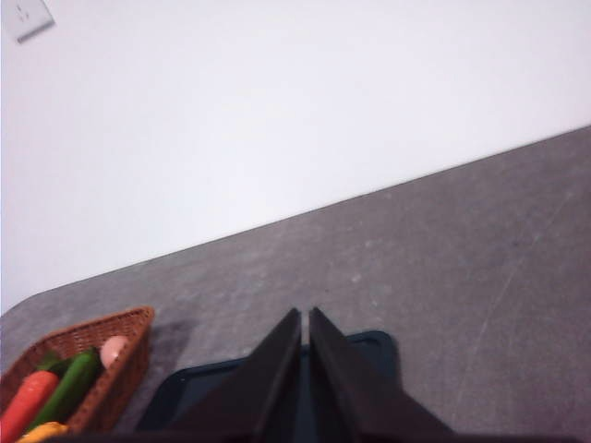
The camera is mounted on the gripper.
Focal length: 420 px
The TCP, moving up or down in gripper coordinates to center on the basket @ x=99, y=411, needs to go 25.2 centimetres down.
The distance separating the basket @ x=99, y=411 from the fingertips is 38.6 centimetres.
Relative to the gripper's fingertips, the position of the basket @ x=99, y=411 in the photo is lower.
